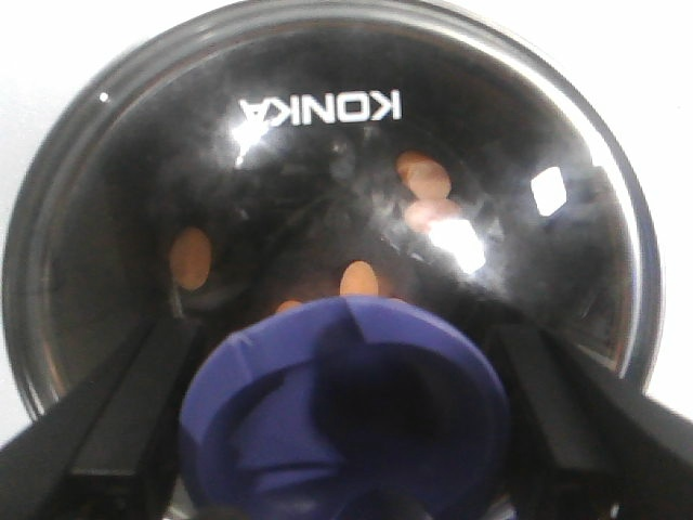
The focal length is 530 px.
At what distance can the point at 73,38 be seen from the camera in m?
0.23

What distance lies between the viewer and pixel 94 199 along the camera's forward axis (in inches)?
5.97

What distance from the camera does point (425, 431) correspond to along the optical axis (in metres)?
0.10

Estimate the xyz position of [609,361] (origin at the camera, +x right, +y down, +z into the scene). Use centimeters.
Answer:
(7.2, 3.5, 14.8)

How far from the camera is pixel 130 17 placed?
227mm

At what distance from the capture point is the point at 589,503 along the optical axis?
76mm

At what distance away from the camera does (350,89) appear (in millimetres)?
158

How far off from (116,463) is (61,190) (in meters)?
0.10

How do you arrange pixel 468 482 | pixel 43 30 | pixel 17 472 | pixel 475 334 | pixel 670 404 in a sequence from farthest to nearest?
pixel 670 404 > pixel 43 30 > pixel 475 334 > pixel 468 482 > pixel 17 472

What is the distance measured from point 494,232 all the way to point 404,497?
0.323 feet

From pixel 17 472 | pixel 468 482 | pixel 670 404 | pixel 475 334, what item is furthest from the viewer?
pixel 670 404

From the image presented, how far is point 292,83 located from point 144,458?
0.373 feet

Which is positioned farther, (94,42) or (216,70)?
(94,42)

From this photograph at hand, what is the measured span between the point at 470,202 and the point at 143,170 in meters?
0.10

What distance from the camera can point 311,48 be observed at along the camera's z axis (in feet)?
0.50

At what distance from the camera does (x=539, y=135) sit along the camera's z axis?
15.1 cm

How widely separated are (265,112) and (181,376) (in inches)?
3.66

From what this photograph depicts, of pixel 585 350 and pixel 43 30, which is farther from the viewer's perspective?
pixel 43 30

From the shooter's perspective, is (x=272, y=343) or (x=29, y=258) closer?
(x=272, y=343)

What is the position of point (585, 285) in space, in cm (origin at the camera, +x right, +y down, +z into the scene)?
(6.8, 1.4, 15.2)

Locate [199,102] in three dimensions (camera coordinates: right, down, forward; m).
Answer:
(-0.043, -0.039, 0.157)

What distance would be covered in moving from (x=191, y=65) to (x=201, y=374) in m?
0.10

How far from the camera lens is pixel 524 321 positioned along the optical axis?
16.1cm
